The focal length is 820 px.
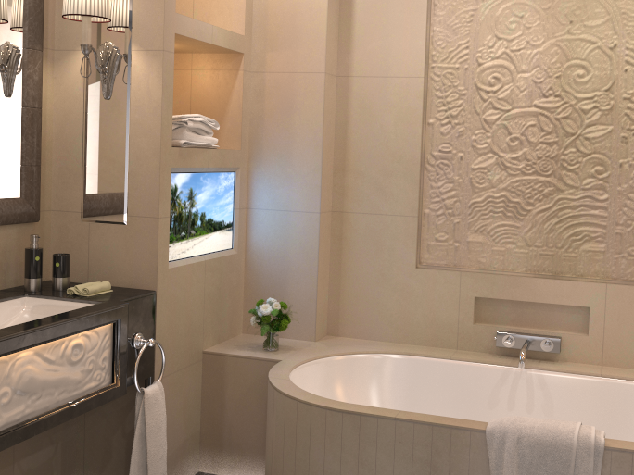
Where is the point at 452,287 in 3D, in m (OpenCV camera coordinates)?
(0.62, 0.23, 3.74)

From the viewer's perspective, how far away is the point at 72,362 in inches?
108

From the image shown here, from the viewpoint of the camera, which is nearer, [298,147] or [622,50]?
[622,50]

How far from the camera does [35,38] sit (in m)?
3.16

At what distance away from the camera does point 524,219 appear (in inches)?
143

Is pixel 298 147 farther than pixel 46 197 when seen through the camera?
Yes

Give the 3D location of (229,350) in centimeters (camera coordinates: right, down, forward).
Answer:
(-38, 49, 364)

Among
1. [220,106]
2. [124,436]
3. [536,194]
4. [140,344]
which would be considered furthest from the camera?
[220,106]

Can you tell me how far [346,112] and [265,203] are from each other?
572 millimetres

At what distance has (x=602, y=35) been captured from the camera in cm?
344

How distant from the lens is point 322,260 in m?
3.85

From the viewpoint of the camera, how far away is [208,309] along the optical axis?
3640 millimetres

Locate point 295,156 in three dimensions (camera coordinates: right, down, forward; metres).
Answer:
(-0.10, -0.38, 3.80)

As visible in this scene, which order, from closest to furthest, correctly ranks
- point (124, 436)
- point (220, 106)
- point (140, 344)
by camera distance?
point (140, 344) < point (124, 436) < point (220, 106)

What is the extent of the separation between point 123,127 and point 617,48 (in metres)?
2.08

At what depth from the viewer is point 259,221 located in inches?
153

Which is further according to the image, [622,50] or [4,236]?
[622,50]

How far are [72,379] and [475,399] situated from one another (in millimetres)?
1679

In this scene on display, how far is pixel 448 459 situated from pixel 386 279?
126cm

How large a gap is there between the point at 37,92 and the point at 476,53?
6.10 ft

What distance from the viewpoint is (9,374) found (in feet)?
8.15

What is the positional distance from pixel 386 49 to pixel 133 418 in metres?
1.94

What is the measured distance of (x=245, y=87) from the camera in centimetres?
381
